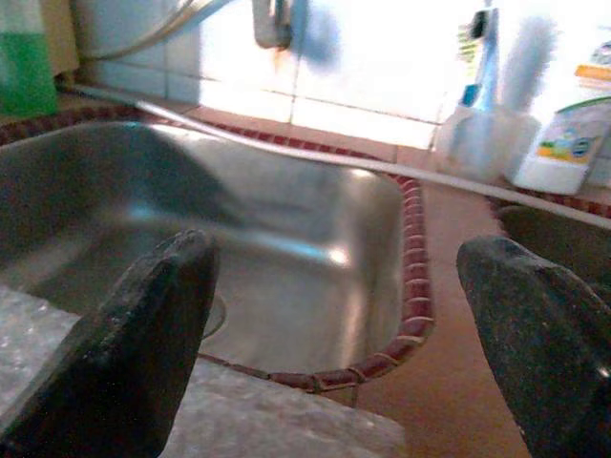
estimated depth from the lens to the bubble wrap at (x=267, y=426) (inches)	5
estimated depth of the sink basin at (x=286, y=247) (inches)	20
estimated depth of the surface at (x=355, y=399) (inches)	7
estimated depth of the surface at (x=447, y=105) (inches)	19
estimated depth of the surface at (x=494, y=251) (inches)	4
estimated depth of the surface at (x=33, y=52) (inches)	16
